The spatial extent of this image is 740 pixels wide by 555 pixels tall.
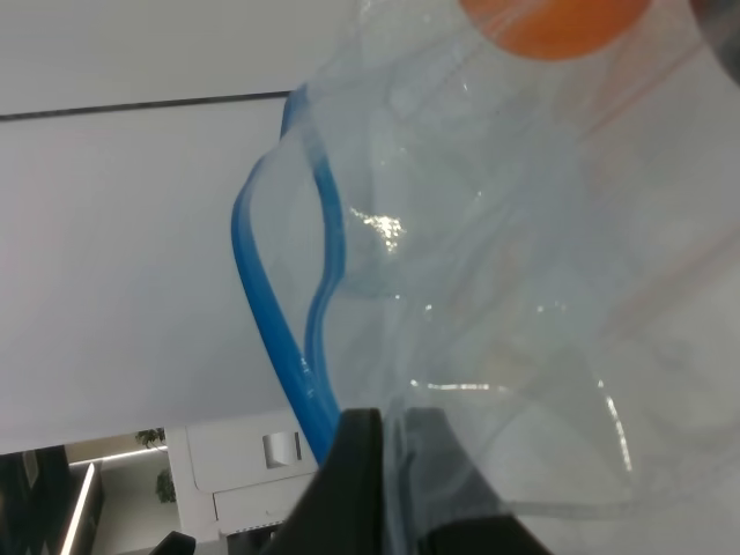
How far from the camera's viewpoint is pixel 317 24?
657 mm

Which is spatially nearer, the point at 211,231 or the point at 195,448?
the point at 211,231

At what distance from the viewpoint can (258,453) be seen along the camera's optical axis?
196.5 cm

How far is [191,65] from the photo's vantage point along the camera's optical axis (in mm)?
664

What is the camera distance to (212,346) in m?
0.79

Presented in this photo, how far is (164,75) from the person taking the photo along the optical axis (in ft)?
2.19

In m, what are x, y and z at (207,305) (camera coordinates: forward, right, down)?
(0.764, -0.175, 0.027)

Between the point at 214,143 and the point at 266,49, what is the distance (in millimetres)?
106

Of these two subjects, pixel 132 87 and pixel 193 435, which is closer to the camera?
pixel 132 87

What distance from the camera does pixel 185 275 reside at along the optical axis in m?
0.74

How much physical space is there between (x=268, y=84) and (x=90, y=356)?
1.167ft

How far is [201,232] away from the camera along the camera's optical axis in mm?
729

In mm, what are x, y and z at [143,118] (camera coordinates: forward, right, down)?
(682, -217, -158)

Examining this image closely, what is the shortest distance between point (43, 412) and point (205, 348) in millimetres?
196

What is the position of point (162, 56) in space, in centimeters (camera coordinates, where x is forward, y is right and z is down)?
(65.9, -19.2, -21.1)

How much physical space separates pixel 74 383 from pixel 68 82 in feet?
1.07

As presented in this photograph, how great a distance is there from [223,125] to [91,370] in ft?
1.03

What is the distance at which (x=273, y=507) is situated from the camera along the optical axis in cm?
204.9

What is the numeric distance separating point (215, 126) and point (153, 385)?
304 mm

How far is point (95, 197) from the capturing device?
70.3cm
